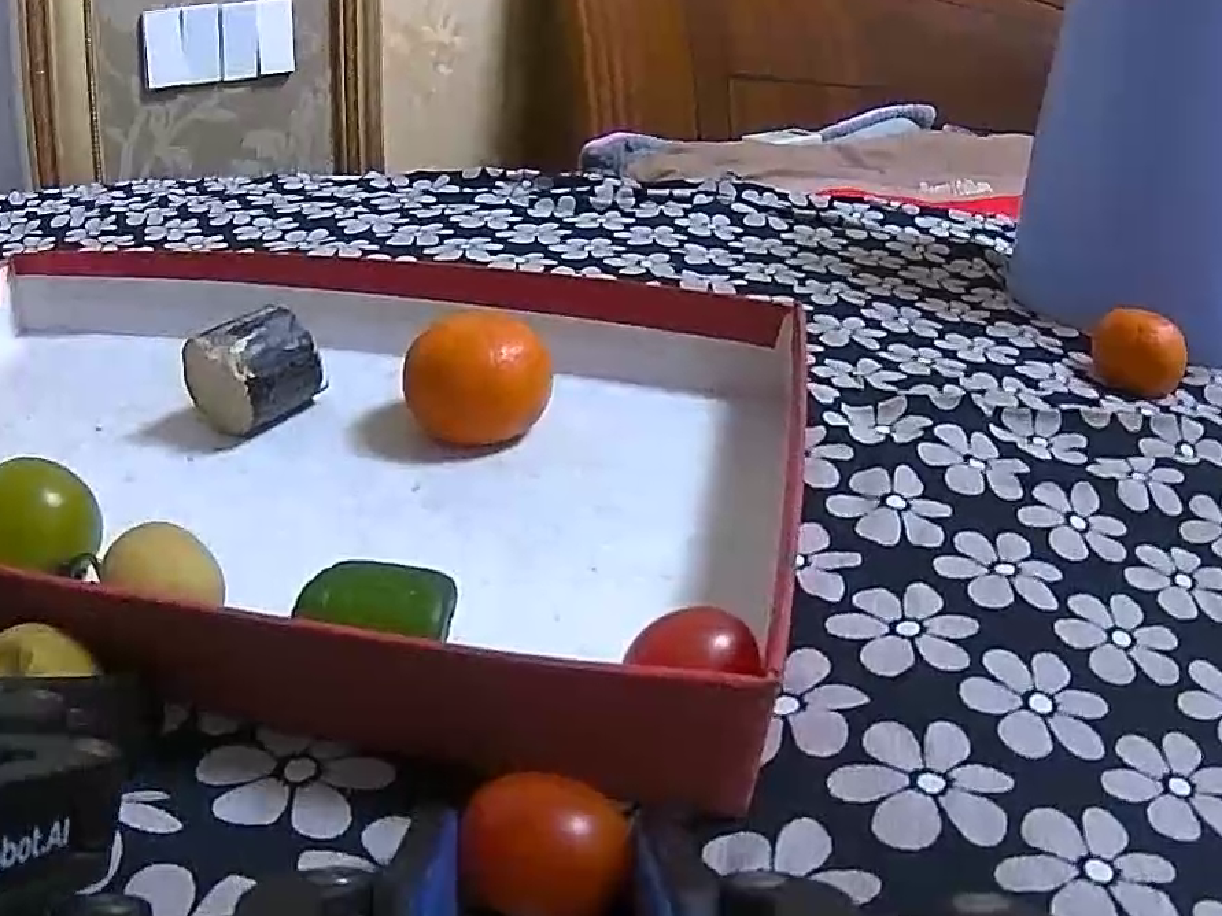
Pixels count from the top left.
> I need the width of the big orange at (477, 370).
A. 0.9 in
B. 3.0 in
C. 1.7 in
C. 1.7 in
